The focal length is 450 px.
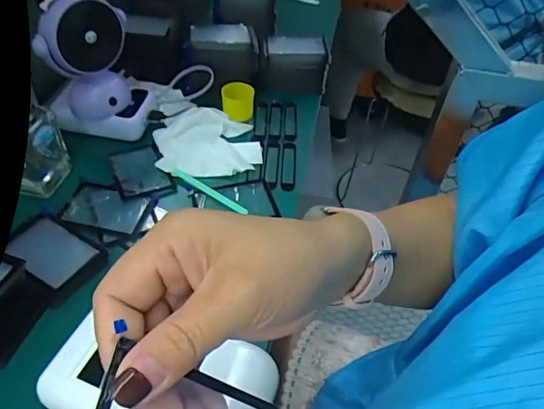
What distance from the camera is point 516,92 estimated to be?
35.2cm

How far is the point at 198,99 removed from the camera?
1.874 ft

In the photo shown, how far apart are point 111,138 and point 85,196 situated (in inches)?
3.63

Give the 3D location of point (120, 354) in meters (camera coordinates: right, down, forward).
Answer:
(-0.056, 0.055, 0.165)

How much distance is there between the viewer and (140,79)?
0.581 meters

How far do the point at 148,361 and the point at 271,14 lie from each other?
1.887 feet

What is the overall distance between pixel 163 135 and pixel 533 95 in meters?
0.370

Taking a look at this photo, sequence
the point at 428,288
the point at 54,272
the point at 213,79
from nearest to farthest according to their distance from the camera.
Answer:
the point at 428,288 < the point at 54,272 < the point at 213,79

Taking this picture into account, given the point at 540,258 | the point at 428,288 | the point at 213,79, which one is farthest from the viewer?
the point at 213,79

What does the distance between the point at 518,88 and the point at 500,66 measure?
30 mm

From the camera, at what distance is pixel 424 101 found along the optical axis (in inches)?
45.99

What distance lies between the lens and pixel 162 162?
492mm

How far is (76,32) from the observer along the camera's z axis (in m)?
0.429

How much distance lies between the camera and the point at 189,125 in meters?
0.532

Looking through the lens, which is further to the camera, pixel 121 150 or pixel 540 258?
pixel 121 150

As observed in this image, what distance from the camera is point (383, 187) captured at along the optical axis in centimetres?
163.5

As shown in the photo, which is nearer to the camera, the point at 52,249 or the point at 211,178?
the point at 52,249

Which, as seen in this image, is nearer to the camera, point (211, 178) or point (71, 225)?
point (71, 225)

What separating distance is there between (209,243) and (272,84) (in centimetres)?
43.6

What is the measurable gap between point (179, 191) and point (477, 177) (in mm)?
292

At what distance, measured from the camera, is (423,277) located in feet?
0.963

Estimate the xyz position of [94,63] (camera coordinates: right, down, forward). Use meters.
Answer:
(-0.180, -0.143, 0.454)

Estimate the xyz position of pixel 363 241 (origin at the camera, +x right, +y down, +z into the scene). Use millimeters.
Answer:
(47, 19, 230)
